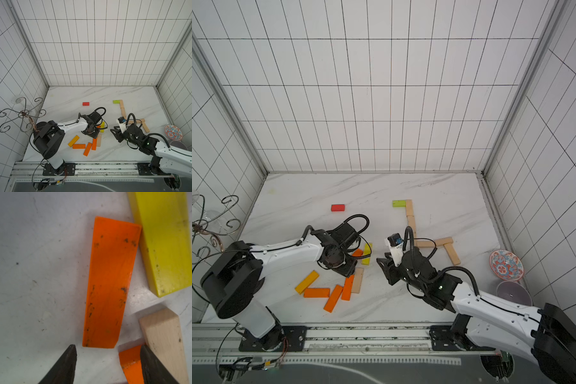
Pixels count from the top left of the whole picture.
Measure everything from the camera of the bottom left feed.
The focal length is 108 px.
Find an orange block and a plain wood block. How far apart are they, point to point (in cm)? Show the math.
Orange block: pixel (109, 285), depth: about 7.6 cm
Plain wood block: pixel (164, 338), depth: about 9.1 cm
Gap across the image: about 6.2 cm
Depth gap = 9.1 - 7.6 = 1.5 cm
Total distance = sqrt(gap across the image^2 + depth gap^2) = sqrt(6.2^2 + 1.5^2) = 6.4 cm
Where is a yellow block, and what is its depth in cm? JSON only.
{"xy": [164, 241], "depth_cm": 6.9}
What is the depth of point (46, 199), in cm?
6.7
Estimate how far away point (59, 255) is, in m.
0.08
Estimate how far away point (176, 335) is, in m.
0.09
